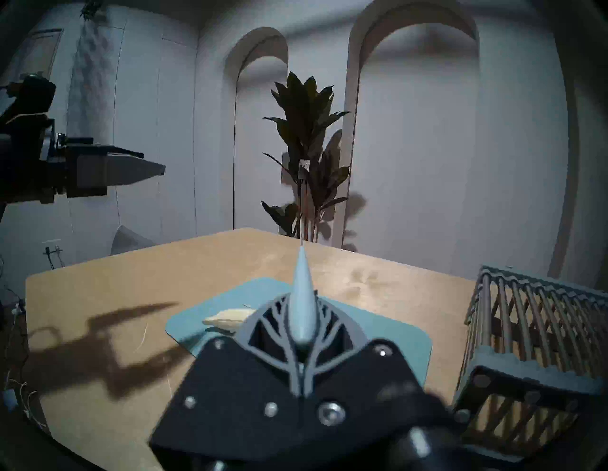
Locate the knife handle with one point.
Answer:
(302, 306)

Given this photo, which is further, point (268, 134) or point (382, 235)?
point (268, 134)

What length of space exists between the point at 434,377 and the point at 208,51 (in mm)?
2979

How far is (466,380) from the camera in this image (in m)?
0.12

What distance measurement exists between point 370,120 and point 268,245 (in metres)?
1.39

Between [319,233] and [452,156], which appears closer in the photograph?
[452,156]

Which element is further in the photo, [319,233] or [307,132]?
[319,233]

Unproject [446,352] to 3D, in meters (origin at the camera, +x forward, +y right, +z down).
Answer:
(0.239, 0.166, 0.133)

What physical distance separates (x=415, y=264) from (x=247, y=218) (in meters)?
1.63

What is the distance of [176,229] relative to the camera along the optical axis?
96.40 inches

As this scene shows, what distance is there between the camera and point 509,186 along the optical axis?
103.4 cm

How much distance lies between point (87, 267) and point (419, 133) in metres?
1.70

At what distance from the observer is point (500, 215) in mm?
1084

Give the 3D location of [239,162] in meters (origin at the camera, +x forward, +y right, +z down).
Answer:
(2.333, -0.631, -0.754)

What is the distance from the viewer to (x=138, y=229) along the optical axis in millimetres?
2084

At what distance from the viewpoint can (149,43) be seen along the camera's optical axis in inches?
67.62

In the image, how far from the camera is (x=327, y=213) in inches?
65.66

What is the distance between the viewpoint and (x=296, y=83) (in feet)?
4.04
